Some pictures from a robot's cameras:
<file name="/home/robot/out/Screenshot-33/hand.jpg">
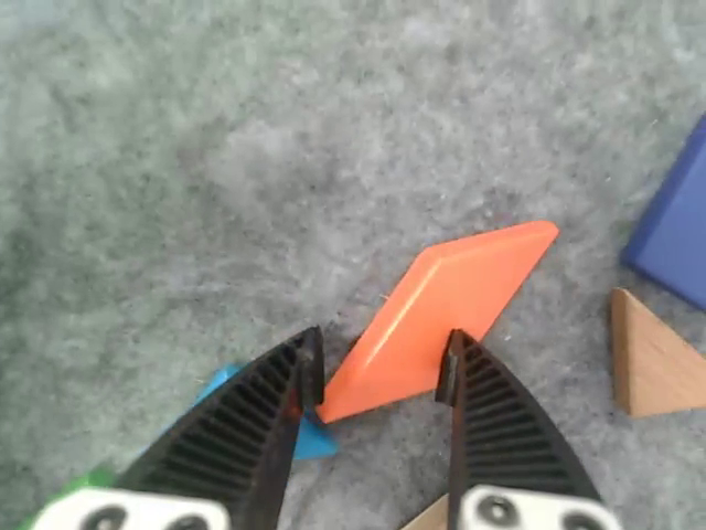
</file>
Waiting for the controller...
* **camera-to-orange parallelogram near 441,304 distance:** 5.0 in
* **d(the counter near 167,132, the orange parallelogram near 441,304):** 3.2 in
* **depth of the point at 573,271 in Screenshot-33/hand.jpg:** 5.4 in
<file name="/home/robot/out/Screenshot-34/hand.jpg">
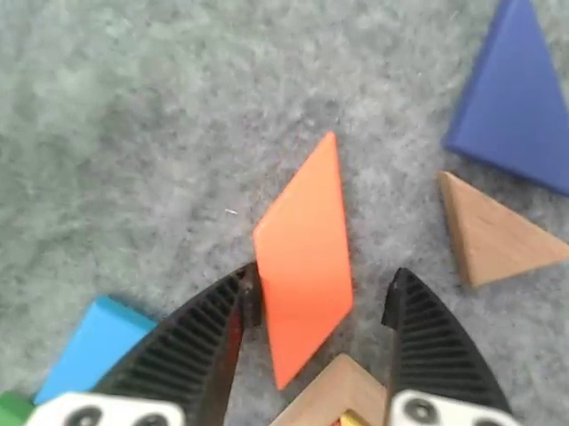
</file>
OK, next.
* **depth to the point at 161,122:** 4.7 in
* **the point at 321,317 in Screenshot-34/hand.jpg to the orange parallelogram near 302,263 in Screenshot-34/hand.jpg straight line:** 0.7 in
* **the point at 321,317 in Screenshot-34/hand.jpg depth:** 4.8 in
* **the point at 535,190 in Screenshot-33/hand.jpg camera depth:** 5.3 in
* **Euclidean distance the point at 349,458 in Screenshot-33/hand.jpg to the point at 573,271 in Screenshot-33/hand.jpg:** 3.2 in
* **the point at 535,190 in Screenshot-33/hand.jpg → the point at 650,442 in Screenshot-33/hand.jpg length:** 3.3 in
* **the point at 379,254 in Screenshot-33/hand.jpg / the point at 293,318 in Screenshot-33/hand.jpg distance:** 1.1 in
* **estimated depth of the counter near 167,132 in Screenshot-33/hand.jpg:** 4.9 in
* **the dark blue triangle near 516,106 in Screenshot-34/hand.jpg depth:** 4.7 in
